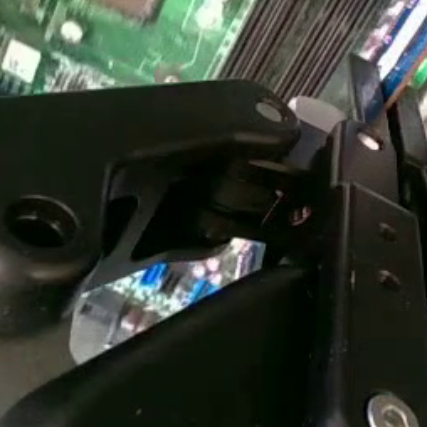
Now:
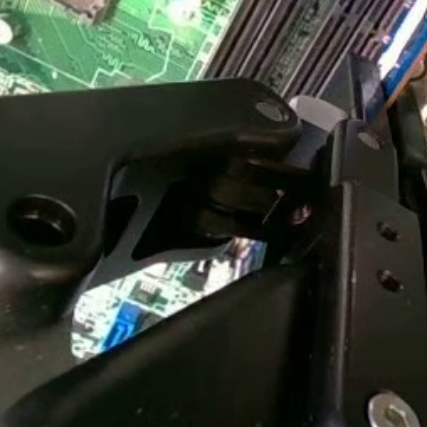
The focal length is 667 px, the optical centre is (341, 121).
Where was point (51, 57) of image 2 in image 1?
[109, 51]
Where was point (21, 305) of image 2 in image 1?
on the gripper
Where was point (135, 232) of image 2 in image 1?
on the gripper
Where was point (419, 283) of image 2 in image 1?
on the gripper
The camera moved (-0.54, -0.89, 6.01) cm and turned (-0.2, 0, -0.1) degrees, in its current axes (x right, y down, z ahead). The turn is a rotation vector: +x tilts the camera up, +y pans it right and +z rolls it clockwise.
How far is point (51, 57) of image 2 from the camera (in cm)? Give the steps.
Match in image 1: (109, 51)
Lens distortion: small
Without the rotation = (109, 51) rotated by (0.2, 0, 0.1) degrees = (109, 48)
Shift in x = 109 − 51 = 58 px
Pixels from centre = 109 − 341 = -232 px
Depth = (focal length × move right − pixels from centre × move ahead) / shift = (667 × (-0.54) − (-232) × 6.01) / 58 = (-360.18 − (-1394.32)) / 58 = 1034.14 / 58 = 17.8 cm
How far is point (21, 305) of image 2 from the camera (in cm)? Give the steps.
Match in image 1: it moves with the camera, so can't triangulate
Depth ≈ 6.4 cm
